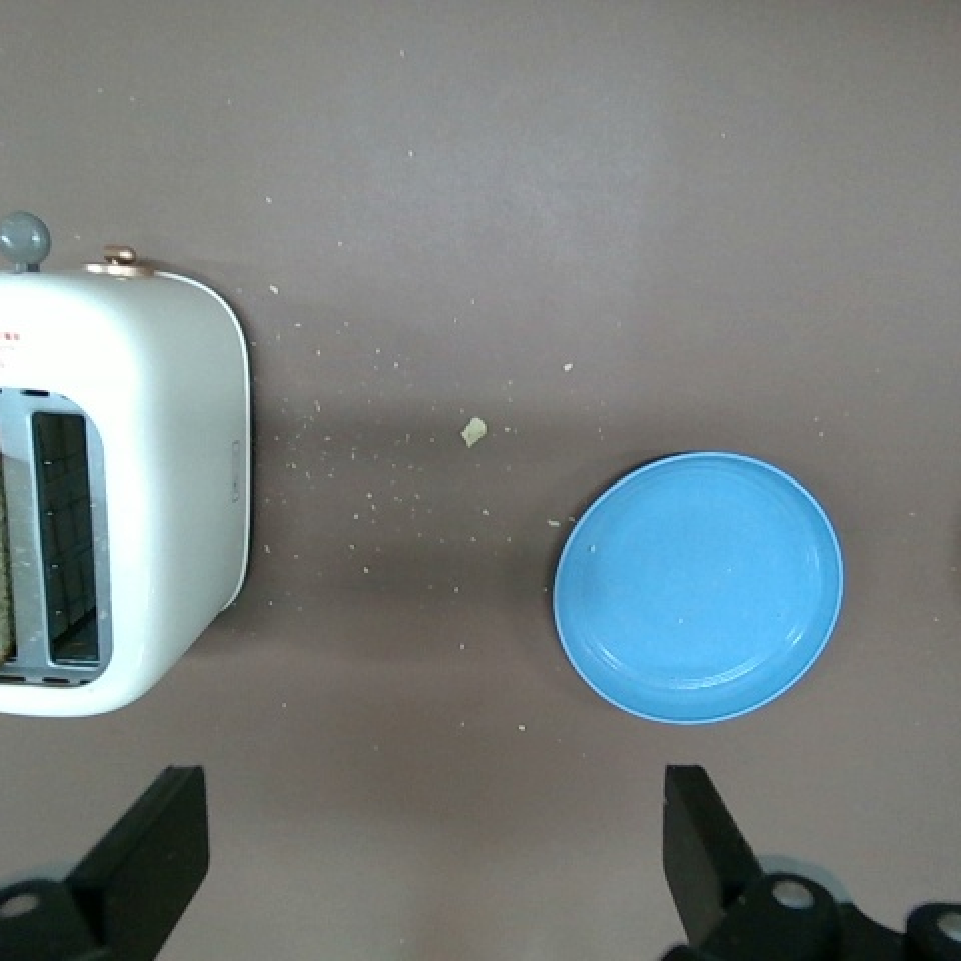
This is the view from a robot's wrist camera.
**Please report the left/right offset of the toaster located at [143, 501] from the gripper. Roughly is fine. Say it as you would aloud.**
Fifteen centimetres left.

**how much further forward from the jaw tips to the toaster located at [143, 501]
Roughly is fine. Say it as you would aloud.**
Twenty-one centimetres.

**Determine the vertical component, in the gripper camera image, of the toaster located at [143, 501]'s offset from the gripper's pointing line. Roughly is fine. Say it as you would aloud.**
Four centimetres up.

